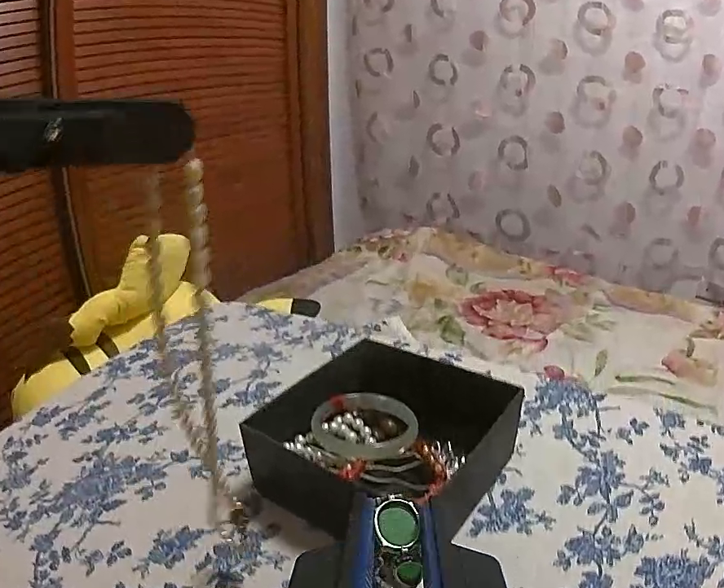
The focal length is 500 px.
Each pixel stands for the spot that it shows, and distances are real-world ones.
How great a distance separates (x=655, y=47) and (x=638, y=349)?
4.484 ft

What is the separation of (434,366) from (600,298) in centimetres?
107.9

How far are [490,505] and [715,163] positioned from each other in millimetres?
1968

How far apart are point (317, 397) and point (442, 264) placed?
3.710 feet

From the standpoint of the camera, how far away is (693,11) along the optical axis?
56.09 inches

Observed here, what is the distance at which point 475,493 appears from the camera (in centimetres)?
27.3

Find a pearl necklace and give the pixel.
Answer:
(200, 327)

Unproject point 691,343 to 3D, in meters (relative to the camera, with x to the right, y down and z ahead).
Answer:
(0.786, 0.087, 1.015)

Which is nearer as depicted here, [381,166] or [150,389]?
[150,389]

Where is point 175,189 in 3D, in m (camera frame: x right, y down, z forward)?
(-0.420, -0.249, 1.073)

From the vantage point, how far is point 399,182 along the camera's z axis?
7.754 feet

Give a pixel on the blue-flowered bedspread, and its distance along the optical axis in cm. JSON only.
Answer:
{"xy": [644, 531], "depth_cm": 24.8}

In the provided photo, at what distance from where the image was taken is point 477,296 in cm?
128.2

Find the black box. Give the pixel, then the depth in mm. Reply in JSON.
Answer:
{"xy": [382, 408], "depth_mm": 354}

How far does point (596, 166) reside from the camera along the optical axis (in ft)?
6.141

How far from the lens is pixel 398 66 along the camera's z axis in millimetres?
2150

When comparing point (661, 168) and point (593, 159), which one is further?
point (593, 159)

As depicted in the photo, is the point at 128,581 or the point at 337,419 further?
the point at 337,419

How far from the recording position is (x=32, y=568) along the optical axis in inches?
9.33

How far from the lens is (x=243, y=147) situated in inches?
48.81
